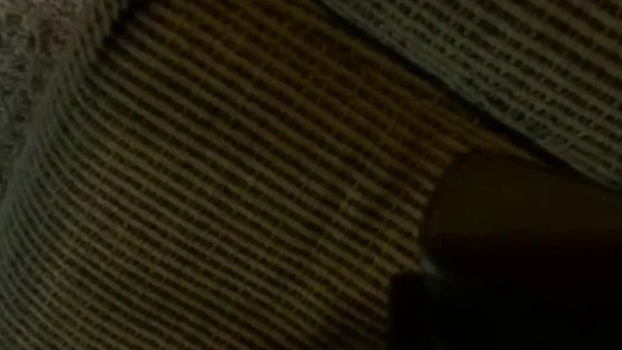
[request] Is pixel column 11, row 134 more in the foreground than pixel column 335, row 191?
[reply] No.
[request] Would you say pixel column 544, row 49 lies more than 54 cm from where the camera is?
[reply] No.
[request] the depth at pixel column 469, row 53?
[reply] Around 23.7 cm.
